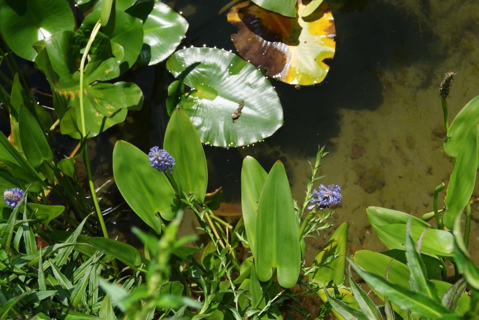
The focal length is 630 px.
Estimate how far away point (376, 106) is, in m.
1.113
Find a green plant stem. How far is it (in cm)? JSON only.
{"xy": [84, 130], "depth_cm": 90.2}
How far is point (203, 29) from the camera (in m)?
1.154
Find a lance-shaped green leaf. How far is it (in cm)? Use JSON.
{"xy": [277, 231], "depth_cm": 76.1}
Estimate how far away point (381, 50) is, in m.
1.144
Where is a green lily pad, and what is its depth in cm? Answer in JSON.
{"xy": [225, 97], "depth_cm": 104.3}
